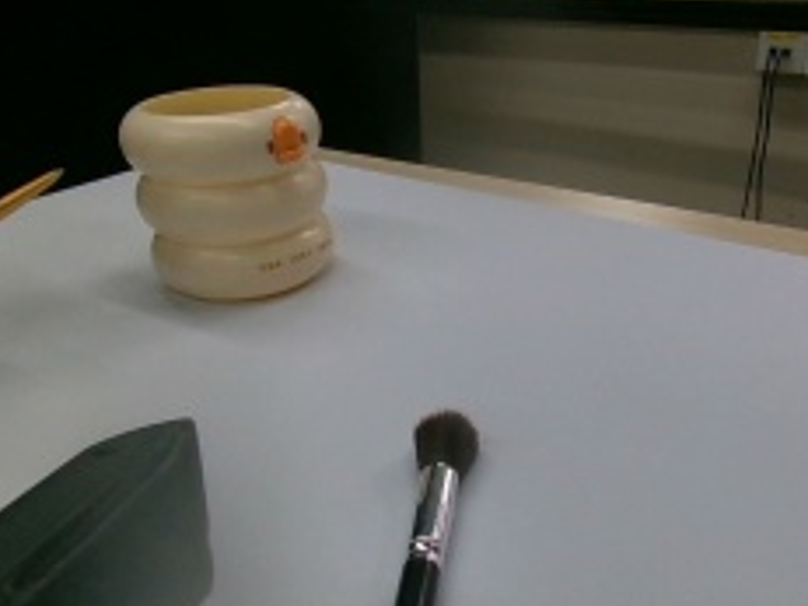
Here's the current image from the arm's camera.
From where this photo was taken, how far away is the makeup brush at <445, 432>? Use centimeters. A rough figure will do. 28 cm.
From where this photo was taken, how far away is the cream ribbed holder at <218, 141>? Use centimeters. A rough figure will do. 37 cm.
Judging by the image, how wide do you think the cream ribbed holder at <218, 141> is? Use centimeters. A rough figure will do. 10 cm.
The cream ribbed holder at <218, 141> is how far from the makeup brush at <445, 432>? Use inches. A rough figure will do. 8 in.
